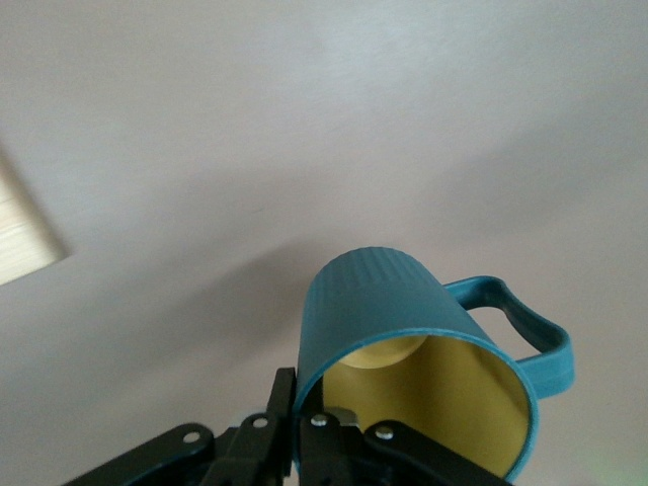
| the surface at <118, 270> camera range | 38.1 cm. |
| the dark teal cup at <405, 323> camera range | 12.9 cm. |
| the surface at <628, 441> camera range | 49.7 cm. |
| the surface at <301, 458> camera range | 9.5 cm. |
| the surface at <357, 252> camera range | 21.1 cm. |
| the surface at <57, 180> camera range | 35.2 cm. |
